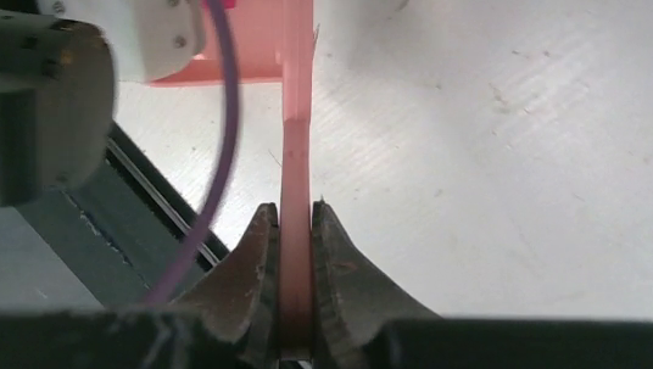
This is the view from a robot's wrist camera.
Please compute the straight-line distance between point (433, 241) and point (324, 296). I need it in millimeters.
~294 mm

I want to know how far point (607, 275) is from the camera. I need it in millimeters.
~344 mm

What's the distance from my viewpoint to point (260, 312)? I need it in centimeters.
~7.6 cm

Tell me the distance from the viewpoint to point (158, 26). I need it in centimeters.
~23.6 cm

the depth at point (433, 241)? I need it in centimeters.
~36.9 cm

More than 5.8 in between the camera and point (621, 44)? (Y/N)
Y

